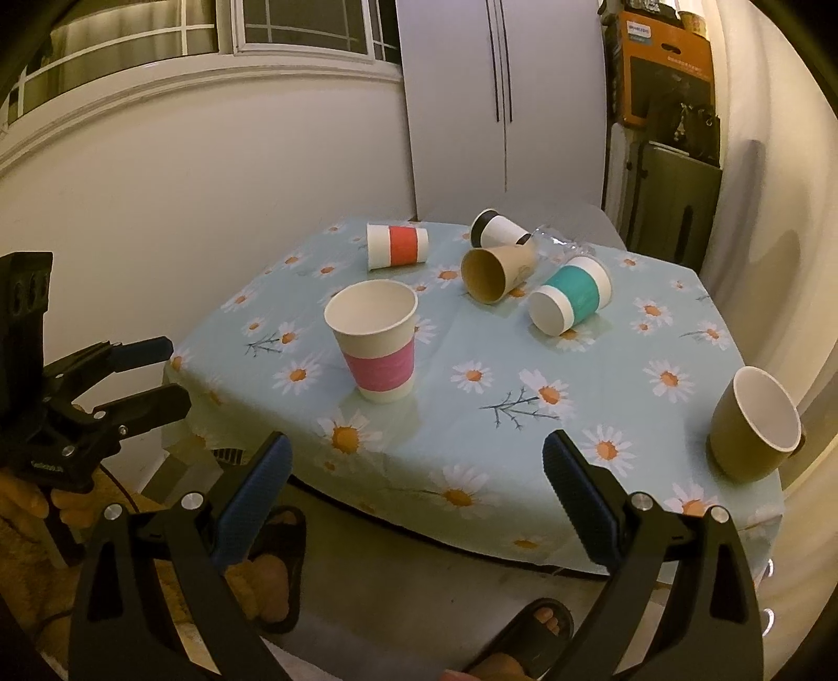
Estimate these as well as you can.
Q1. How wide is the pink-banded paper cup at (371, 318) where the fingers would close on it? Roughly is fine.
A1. 61 mm.

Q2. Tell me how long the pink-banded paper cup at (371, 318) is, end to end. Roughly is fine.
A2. 104 mm.

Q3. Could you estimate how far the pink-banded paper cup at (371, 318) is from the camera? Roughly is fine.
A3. 271 mm.

